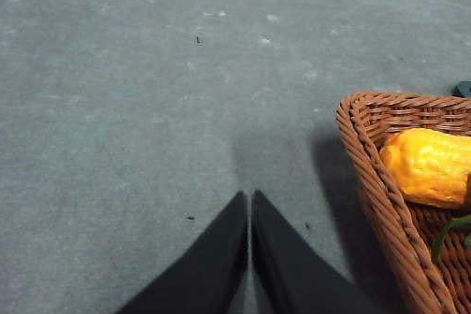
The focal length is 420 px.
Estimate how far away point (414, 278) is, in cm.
17.8
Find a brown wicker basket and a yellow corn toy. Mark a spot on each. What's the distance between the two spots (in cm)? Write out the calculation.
Brown wicker basket: at (465, 287), depth ≈ 23.6 cm
Yellow corn toy: at (433, 163), depth ≈ 25.6 cm
Gap in the image plane ≈ 6.6 cm
Depth gap = 25.6 - 23.6 = 2.0 cm
Distance = sqrt(gap in the image plane^2 + depth gap^2) = sqrt(6.6^2 + 2.0^2) = 6.9 cm
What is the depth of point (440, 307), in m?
0.17
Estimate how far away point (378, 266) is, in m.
0.26
